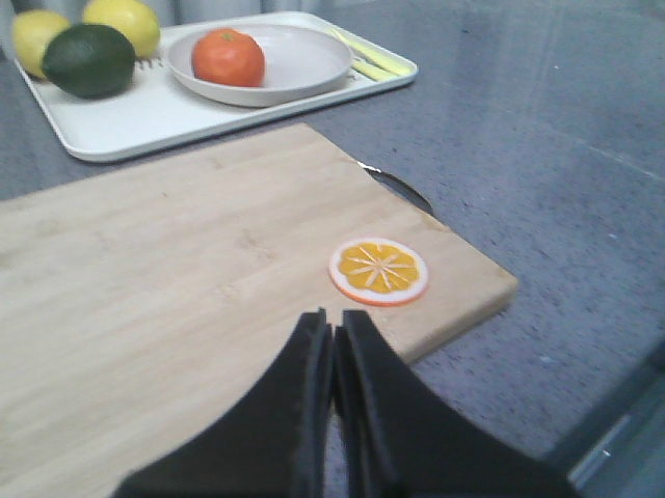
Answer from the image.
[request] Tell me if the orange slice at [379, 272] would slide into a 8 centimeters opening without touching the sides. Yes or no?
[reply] Yes
